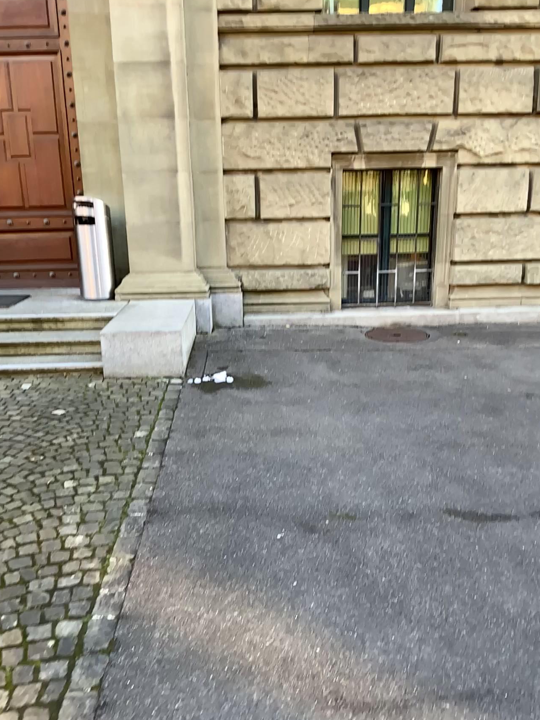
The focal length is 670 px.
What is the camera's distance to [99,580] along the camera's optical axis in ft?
9.27

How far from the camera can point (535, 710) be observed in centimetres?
211

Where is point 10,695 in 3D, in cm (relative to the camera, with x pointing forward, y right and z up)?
(220, -85, -110)

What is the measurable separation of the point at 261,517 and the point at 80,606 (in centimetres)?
99

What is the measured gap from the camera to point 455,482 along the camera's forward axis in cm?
366

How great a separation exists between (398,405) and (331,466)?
1.06 meters

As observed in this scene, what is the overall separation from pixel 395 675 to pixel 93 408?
3.06 metres

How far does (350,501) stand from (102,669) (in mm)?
1561

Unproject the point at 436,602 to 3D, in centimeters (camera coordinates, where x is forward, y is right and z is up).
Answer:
(266, 66, -96)

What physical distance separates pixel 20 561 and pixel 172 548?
26.3 inches

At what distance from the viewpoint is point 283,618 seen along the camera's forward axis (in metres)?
2.56

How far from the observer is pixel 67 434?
14.2 feet

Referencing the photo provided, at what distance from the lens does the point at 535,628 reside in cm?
250

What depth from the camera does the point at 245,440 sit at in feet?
13.9

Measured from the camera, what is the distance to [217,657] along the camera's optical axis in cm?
236

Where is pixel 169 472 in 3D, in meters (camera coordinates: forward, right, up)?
(3.81, -0.57, -0.64)

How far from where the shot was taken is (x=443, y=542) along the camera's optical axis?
3082mm
